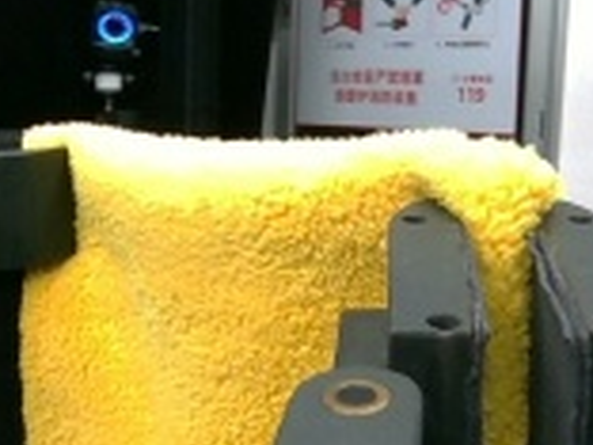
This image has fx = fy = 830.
in the picture how much farther away the spot at pixel <157, 96> is than the spot at pixel <96, 389>
The gap is 136 centimetres.

Tell me how far into the scene the spot at pixel <157, 332> sits, measured from the camera.
17 centimetres.

Tell me how far into the scene the spot at pixel <439, 24> sits, measured from the camera.
It's roughly 148 centimetres from the lens.

